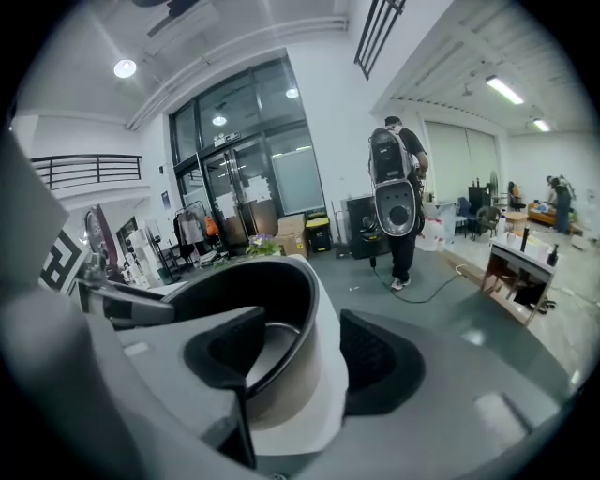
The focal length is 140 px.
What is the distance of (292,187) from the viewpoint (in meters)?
2.824

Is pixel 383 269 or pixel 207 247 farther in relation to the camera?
pixel 207 247

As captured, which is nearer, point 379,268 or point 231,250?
point 379,268

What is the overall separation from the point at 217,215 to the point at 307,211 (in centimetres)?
217.2

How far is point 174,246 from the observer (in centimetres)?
293.7

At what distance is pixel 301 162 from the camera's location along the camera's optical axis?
2648 mm

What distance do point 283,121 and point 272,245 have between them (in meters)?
3.054

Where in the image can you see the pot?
(253, 291)

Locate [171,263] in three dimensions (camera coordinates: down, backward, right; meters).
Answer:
(0.607, -3.028, -3.559)

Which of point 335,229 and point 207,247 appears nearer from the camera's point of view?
point 335,229

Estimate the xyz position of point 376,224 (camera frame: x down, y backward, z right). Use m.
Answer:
(-0.237, -1.826, 1.029)

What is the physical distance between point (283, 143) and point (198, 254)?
3.513m

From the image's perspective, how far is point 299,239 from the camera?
219.1 cm

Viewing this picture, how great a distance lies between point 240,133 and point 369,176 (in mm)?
2762

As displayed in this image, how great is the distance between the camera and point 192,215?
2843 millimetres

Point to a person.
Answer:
(404, 256)

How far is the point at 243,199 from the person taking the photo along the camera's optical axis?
2.933 meters

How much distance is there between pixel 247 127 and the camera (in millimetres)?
2379

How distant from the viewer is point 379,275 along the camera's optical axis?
5.124 ft
